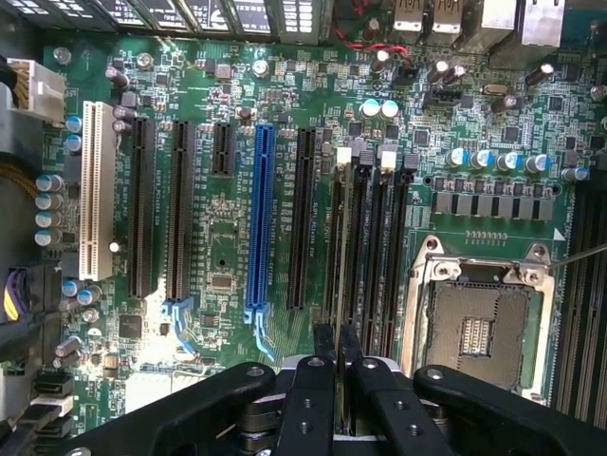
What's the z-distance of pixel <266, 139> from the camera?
18.0 cm
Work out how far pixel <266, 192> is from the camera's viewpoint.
18.1 cm
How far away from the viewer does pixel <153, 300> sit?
19.4 cm
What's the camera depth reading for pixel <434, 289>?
19.2 cm
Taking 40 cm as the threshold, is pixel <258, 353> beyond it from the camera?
Nope
